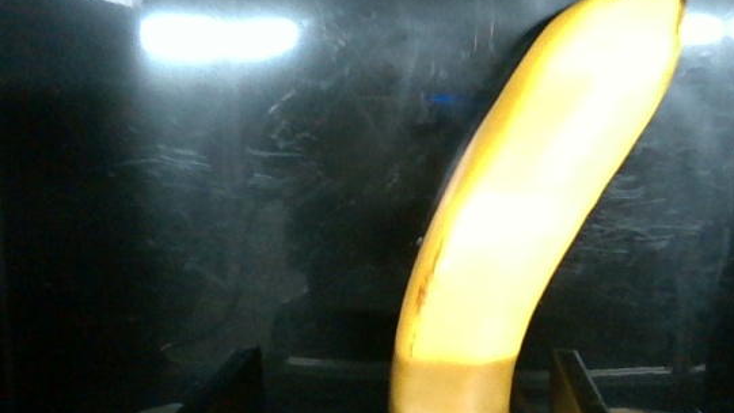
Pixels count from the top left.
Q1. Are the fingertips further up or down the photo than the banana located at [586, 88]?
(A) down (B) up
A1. A

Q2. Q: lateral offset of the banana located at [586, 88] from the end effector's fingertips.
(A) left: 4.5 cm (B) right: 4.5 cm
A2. B

